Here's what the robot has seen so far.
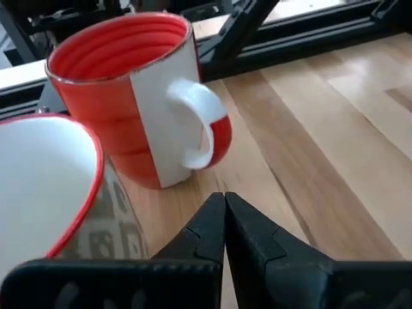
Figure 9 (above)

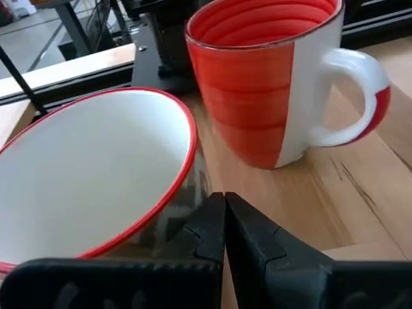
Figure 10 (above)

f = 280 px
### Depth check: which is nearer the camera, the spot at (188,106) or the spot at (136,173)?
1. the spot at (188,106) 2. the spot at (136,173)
2. the spot at (136,173)

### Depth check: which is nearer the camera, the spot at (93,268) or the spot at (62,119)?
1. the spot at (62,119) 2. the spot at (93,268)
2. the spot at (93,268)

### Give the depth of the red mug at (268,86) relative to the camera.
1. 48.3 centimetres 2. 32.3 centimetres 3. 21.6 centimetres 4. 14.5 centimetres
4. 14.5 centimetres

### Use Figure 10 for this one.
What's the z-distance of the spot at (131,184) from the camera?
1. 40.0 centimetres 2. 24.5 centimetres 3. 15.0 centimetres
3. 15.0 centimetres

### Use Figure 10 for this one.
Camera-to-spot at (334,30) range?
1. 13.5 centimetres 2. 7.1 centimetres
1. 13.5 centimetres

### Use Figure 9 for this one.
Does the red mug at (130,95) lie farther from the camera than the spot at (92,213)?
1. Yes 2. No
1. Yes

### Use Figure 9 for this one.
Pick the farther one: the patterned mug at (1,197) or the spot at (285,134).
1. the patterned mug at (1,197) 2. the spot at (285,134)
2. the spot at (285,134)

